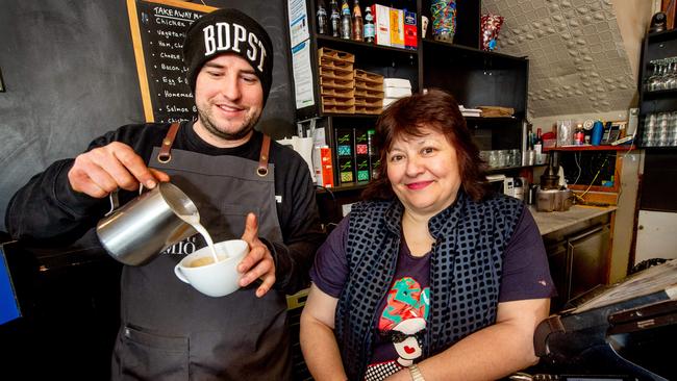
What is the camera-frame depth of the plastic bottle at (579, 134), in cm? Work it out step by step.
Edge pixels: (580, 123), (578, 145)
Actual size across the view ≈ 23.9 cm
Size in the image = sqrt((580 - 578)^2 + (145 - 123)^2) = 22 px
Focal length ≈ 310 px
Distance = focal length * actual size / size in the image = 310 * 23.9 / 22 = 336.8 cm
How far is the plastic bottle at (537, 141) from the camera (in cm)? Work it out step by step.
Edge pixels: (538, 128), (538, 154)
Actual size across the view ≈ 31.1 cm
Size in the image = 154 - 128 = 26 px
Distance = focal length * actual size / size in the image = 310 * 31.1 / 26 = 370.8 cm
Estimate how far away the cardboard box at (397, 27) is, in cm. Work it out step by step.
Edge pixels: (396, 9), (397, 47)
Actual size across the view ≈ 28.3 cm
Size in the image = sqrt((397 - 396)^2 + (47 - 9)^2) = 38 px
Distance = focal length * actual size / size in the image = 310 * 28.3 / 38 = 230.9 cm
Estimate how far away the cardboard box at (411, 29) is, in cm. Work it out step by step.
Edge pixels: (411, 11), (410, 48)
Actual size across the view ≈ 28.4 cm
Size in the image = sqrt((411 - 410)^2 + (48 - 11)^2) = 37 px
Distance = focal length * actual size / size in the image = 310 * 28.4 / 37 = 237.9 cm
